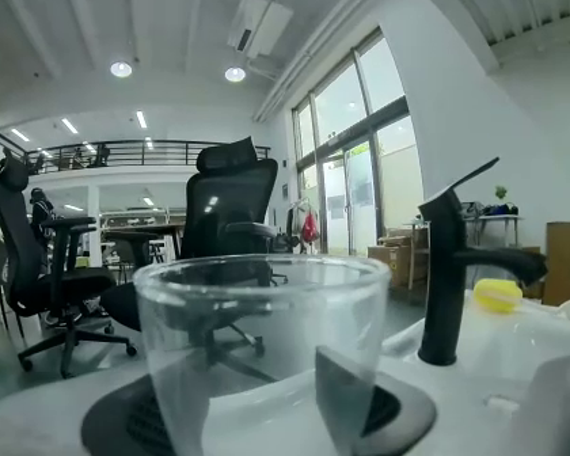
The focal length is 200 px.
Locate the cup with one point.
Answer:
(258, 354)

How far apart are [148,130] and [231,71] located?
2642 mm

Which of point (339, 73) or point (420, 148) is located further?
point (339, 73)

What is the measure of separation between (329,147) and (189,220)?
391.6cm

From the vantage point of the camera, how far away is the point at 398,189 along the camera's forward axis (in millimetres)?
3048

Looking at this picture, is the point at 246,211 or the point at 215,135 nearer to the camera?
the point at 246,211

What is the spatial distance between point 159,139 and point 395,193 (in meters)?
5.630

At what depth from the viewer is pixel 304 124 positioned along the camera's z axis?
5025 mm

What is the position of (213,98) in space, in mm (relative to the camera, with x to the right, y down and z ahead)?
(-1880, -3680, 5048)

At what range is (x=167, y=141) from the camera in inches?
186.27

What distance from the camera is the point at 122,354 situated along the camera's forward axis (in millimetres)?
761

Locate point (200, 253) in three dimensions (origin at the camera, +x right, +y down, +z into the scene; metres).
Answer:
(-0.389, 0.113, 0.882)

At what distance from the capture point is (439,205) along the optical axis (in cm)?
18.2

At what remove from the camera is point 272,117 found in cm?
570.6

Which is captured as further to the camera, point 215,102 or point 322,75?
point 215,102

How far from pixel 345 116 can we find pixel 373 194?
170.6 cm

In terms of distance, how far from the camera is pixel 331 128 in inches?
165.59

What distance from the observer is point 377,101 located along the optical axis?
3.148 metres
